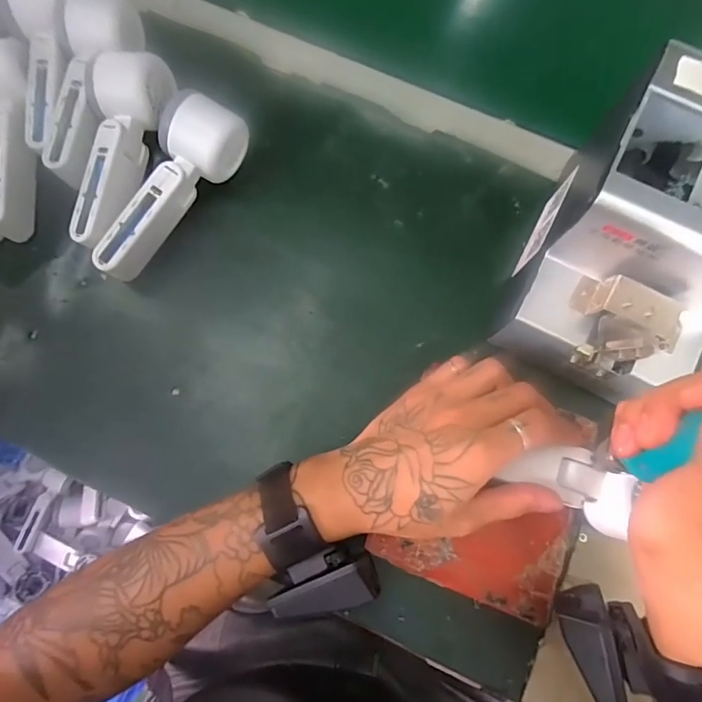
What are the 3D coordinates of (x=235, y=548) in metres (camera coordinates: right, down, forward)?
(-0.071, 0.121, 0.287)

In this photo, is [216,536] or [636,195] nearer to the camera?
[636,195]

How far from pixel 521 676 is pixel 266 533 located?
220mm

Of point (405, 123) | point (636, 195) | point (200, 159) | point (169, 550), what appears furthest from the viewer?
point (405, 123)

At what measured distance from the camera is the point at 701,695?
220 millimetres

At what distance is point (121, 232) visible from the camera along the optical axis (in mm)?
366

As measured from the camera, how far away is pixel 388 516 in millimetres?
285

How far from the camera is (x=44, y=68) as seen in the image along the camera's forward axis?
1.254ft

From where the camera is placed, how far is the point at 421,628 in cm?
34.7

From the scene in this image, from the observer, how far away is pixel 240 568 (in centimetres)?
28.6

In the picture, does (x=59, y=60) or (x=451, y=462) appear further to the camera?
(x=59, y=60)

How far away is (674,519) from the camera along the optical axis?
205 mm

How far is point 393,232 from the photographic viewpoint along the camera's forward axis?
41.1 cm

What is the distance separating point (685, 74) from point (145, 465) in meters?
0.48

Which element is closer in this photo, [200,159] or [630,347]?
[630,347]

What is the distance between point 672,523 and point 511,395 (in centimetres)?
10.9

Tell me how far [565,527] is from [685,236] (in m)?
0.20

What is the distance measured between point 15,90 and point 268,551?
1.368ft

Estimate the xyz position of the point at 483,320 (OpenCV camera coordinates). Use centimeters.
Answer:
(11.1, -2.5, 39.1)

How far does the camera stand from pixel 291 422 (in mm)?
378

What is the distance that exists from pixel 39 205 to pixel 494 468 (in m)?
0.41

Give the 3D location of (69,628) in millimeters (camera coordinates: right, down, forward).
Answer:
(-166, 163, 275)

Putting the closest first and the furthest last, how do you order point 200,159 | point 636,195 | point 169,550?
point 636,195, point 169,550, point 200,159
